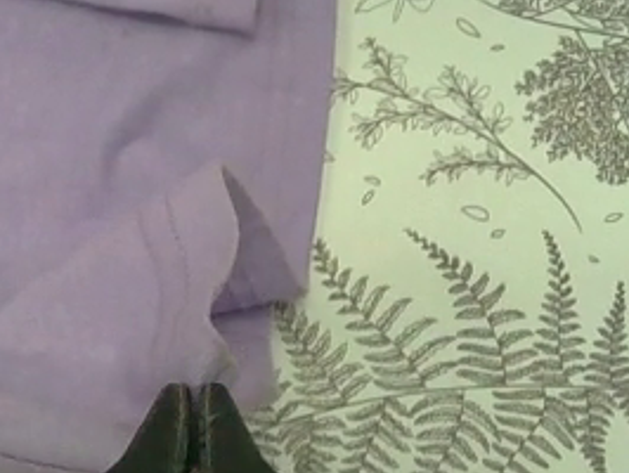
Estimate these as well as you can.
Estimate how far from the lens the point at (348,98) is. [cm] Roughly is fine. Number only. 30
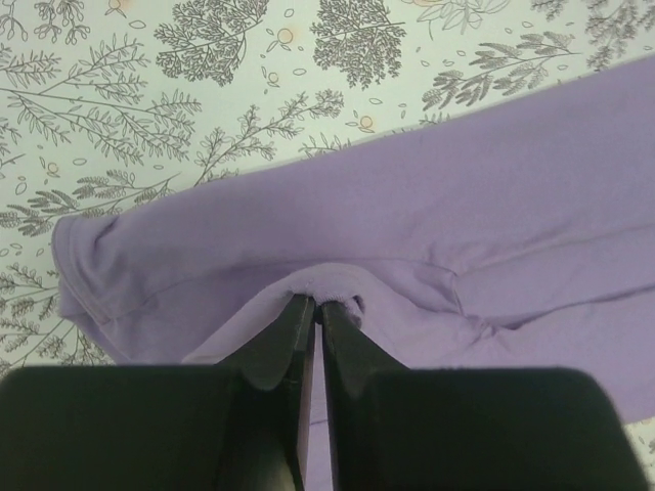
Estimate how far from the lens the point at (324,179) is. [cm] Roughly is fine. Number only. 25
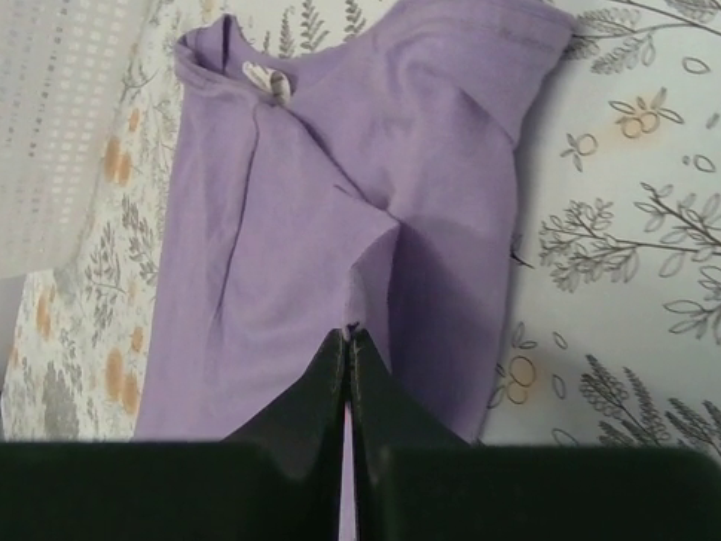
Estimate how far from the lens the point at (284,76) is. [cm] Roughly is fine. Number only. 27
